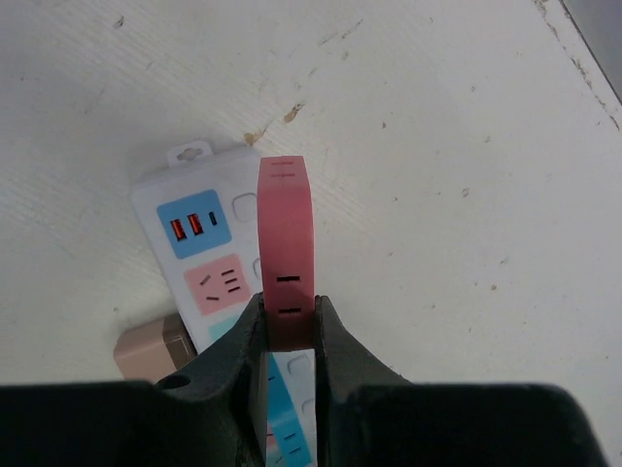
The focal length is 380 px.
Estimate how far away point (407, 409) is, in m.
0.032
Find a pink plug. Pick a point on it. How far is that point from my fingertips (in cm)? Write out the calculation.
Where the fingertips would meet: pixel (296, 299), depth ~ 14.8 cm
Pink plug: pixel (284, 190), depth ~ 11.9 cm
Ahead = object depth - fingertip depth = 11.9 - 14.8 = -2.9 cm
Right of the fingertips ~ -0.2 cm
Down from the fingertips ~ -3.9 cm
Total distance = sqrt(ahead**2 + right**2 + down**2) = sqrt((-2.9)**2 + (-0.2)**2 + (-3.9)**2) = 4.9 cm
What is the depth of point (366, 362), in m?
0.083
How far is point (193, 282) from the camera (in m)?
0.217
